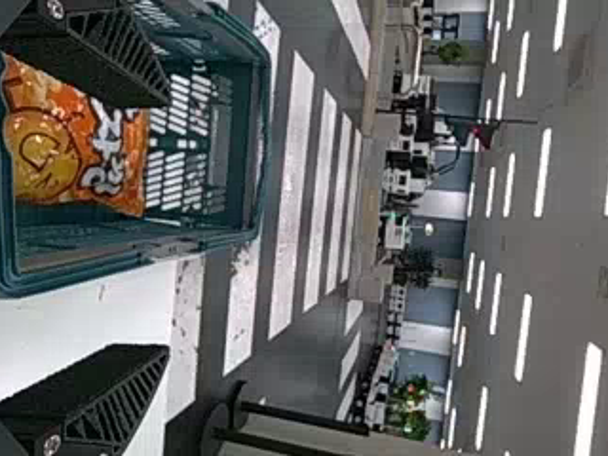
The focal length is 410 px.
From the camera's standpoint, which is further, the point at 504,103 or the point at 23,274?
the point at 504,103

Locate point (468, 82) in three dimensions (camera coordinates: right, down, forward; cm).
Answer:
(538.4, -476.8, 1314.6)

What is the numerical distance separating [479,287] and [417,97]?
4.932 m

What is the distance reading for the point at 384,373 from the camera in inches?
411.33

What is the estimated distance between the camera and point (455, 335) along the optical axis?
44.631ft

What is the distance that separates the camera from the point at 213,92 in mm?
459

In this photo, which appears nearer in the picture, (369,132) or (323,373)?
(323,373)

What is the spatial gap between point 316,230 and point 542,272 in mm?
3309

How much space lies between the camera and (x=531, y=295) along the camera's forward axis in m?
5.739

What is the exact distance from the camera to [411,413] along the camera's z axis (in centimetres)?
958.3

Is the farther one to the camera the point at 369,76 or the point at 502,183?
the point at 502,183

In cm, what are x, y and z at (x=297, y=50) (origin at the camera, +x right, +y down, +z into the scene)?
(-4.7, -135.4, 312.5)

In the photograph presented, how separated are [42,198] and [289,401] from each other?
13.343ft

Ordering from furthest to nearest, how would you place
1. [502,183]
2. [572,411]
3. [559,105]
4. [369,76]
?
[502,183] > [369,76] > [559,105] > [572,411]

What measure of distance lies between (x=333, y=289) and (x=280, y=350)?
1937mm

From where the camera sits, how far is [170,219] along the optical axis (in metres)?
0.472

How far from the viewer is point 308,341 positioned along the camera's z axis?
14.623ft

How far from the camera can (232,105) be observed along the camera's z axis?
44.8 centimetres

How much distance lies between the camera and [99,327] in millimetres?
466

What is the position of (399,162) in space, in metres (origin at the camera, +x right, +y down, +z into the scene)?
(2.147, -1.465, 9.085)

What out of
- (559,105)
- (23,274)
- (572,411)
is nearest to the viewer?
(23,274)

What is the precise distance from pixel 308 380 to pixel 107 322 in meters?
4.495

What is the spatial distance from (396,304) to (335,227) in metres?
9.440
